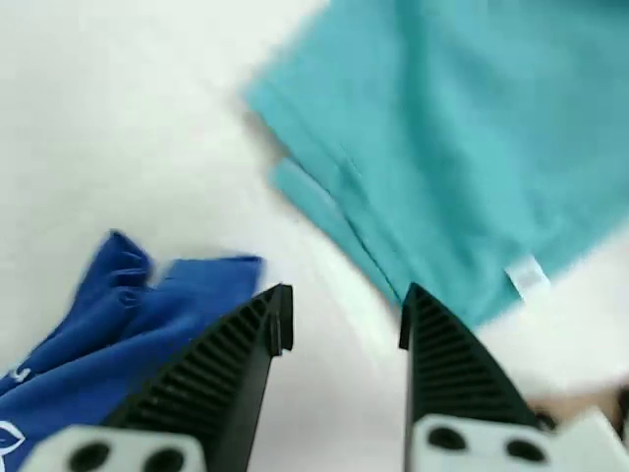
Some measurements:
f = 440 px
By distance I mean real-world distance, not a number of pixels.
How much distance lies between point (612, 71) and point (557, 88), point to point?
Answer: 2.3 centimeters
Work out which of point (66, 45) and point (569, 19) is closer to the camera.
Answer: point (569, 19)
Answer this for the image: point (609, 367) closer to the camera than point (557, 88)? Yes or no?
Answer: no
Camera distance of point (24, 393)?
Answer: 24.0 centimeters
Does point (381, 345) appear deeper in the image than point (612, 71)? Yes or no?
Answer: yes
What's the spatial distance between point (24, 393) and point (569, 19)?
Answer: 32.4 centimeters
